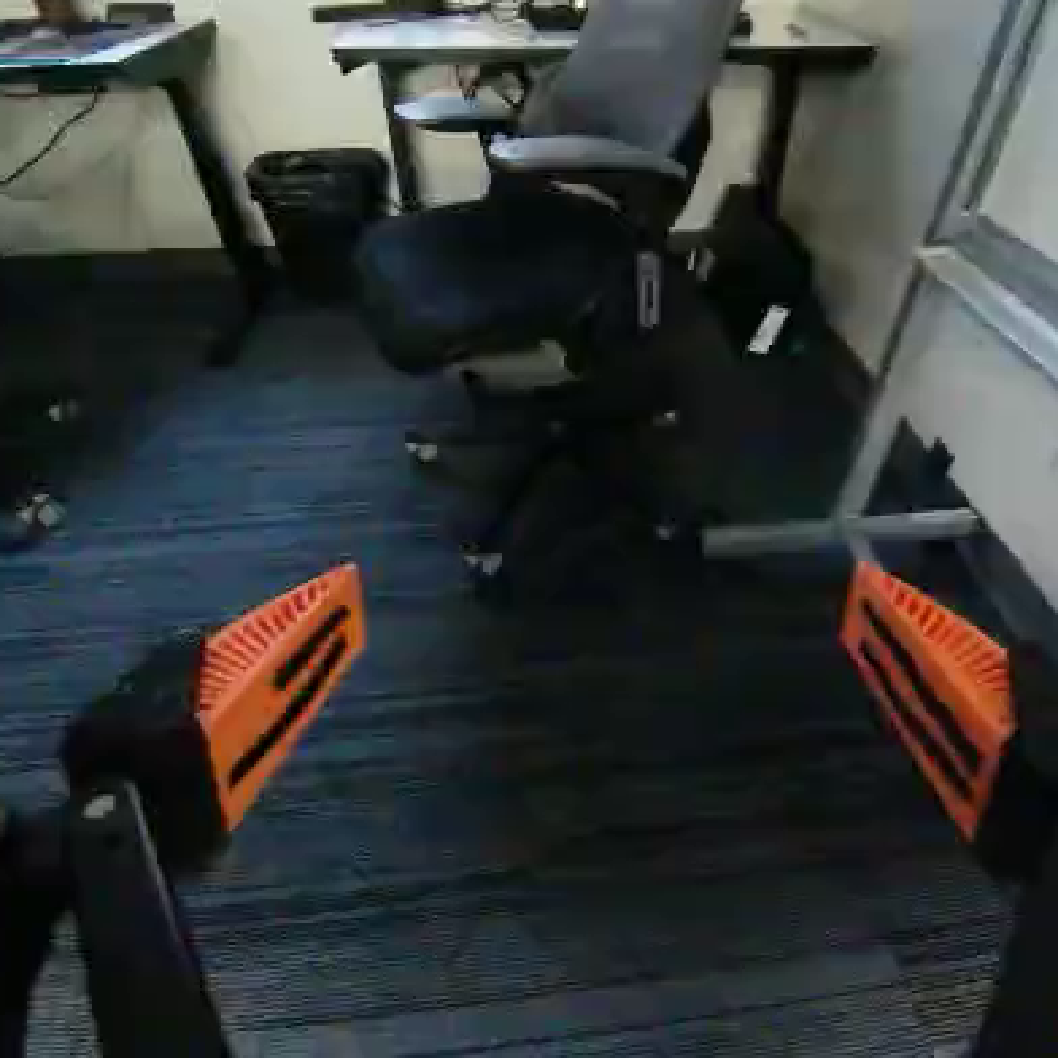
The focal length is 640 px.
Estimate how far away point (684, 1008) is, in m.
0.76
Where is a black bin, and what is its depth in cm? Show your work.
Position in the image: (317, 195)
Endpoints: (317, 149), (317, 298)
Span in pixels = 298 - 149 = 149 px
Real span ≈ 43.7 cm
Distance from the camera = focal length * real span / span in pixels = 640 * 43.7 / 149 = 187.7 cm
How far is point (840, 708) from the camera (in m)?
1.04
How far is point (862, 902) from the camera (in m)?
0.84
